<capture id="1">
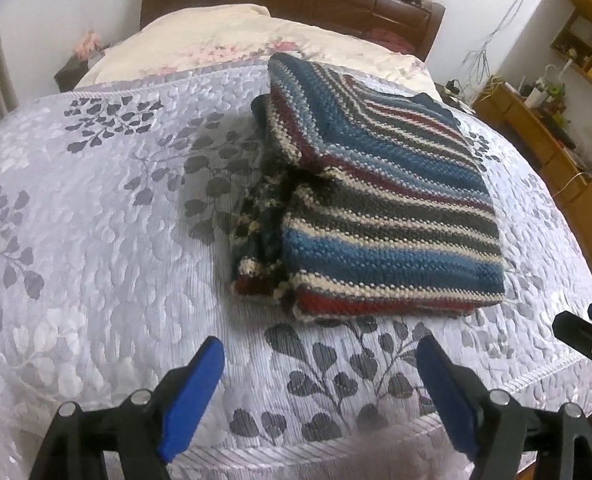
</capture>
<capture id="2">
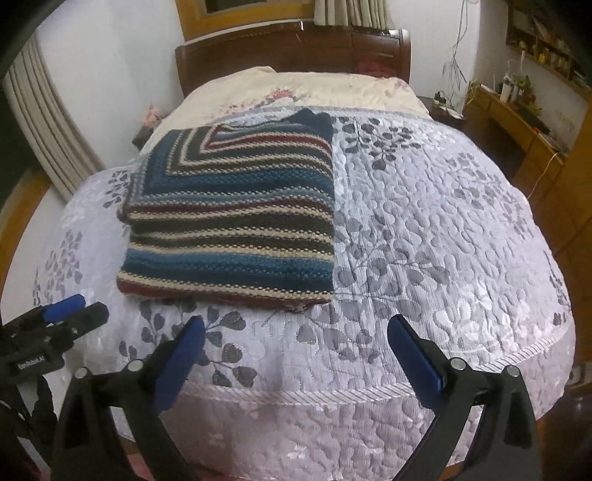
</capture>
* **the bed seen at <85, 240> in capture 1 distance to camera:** 9 in
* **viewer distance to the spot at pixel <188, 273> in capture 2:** 7 in
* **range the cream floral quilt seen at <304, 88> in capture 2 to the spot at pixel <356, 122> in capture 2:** 37 in
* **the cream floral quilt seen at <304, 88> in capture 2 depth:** 41 in
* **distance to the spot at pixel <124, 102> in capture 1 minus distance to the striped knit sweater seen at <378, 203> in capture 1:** 6 in
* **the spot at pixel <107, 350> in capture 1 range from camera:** 8 in
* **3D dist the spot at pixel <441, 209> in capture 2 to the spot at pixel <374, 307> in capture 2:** 7 in
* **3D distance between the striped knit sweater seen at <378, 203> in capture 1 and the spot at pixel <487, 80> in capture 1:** 95 in
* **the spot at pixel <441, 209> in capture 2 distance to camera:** 10 in
